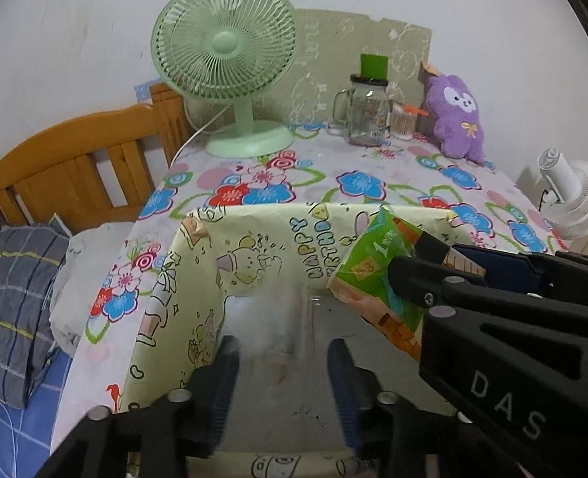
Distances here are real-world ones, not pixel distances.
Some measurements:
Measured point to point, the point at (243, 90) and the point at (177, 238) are 0.32 meters apart.
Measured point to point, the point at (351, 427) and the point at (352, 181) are 0.37 meters apart.
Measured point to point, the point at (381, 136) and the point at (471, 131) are 0.21 meters apart.
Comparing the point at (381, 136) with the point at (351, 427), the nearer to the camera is the point at (351, 427).
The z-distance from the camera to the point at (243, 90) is 0.38 meters.
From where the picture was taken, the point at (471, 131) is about 0.48 meters away.
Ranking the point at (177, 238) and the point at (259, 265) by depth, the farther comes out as the point at (259, 265).
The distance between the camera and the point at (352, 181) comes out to 0.40 meters.
